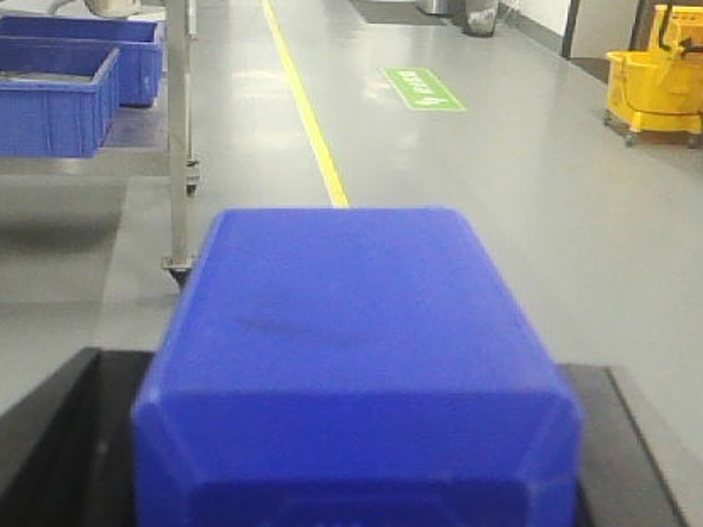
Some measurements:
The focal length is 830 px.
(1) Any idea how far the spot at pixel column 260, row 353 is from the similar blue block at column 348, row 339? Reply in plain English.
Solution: The distance is about 1.0 cm.
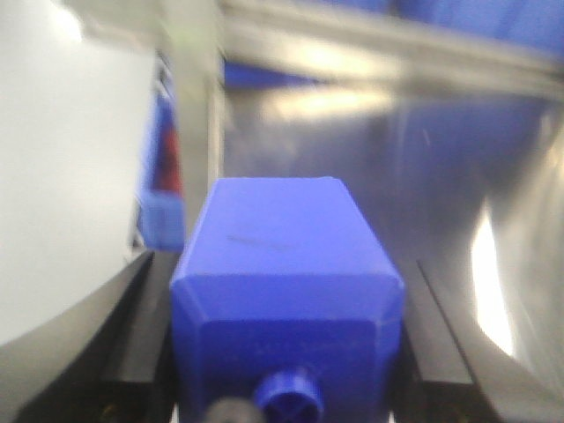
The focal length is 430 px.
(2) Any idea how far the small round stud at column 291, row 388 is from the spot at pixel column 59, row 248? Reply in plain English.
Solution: The distance is about 130.1 cm.
